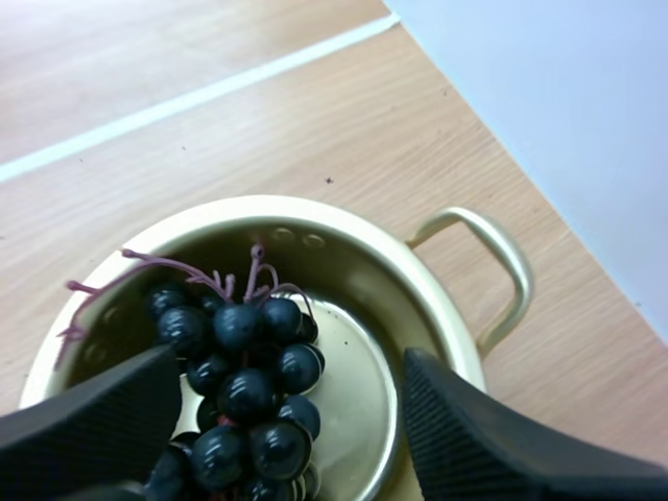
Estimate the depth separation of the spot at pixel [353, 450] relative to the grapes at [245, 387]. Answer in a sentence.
It's 4.9 cm deeper.

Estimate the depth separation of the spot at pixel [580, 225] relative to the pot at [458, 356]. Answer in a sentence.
It's 9.5 cm deeper.

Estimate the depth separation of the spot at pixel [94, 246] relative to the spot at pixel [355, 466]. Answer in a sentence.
It's 4.4 cm deeper.

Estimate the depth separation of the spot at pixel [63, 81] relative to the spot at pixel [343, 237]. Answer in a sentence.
It's 12.0 cm deeper.

